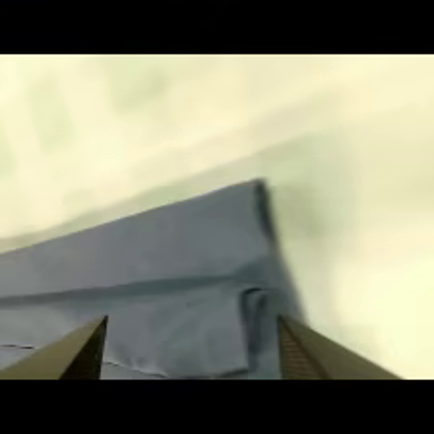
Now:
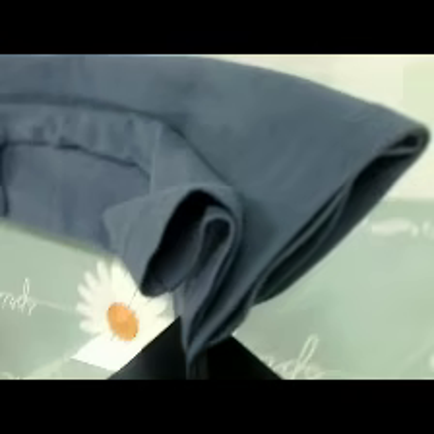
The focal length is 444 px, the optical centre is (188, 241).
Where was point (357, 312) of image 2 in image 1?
out of view
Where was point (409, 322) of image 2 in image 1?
out of view
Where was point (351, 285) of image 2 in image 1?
out of view
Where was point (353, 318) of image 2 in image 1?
out of view
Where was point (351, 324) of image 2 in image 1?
out of view
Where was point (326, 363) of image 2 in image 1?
out of view
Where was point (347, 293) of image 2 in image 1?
out of view
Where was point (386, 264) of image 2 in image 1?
out of view
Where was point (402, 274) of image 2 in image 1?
out of view
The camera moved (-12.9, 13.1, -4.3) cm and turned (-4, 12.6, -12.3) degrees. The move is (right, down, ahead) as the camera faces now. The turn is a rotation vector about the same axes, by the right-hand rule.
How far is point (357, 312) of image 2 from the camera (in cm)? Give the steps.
In image 1: out of view, so can't triangulate
Depth ≈ 31.2 cm
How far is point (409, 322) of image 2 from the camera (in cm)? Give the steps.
In image 1: out of view, so can't triangulate
Depth ≈ 29.5 cm
